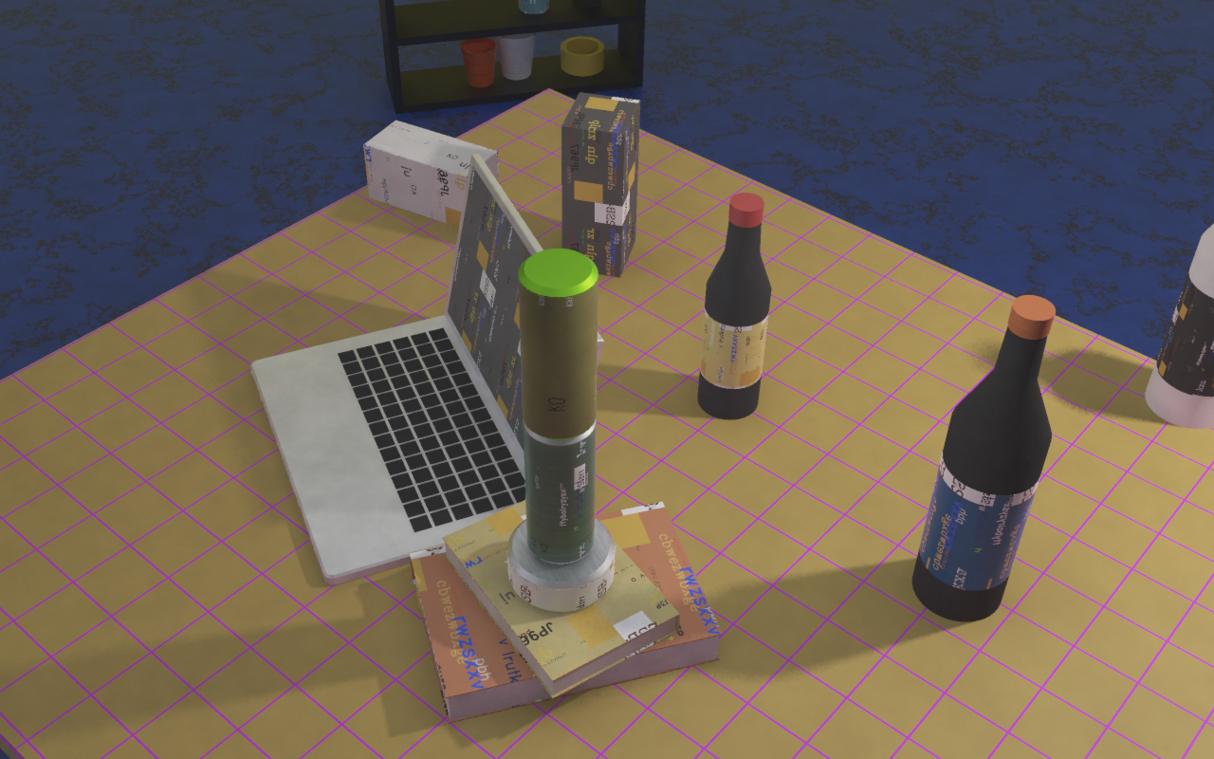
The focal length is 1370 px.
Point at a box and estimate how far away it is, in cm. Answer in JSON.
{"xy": [422, 170], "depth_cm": 153.9}
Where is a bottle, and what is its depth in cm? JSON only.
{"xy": [987, 476], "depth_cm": 103.2}
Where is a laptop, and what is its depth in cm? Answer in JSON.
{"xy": [412, 408], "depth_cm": 131.0}
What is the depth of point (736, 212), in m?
1.19
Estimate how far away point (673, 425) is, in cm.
131.7
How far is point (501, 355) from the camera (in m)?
1.29
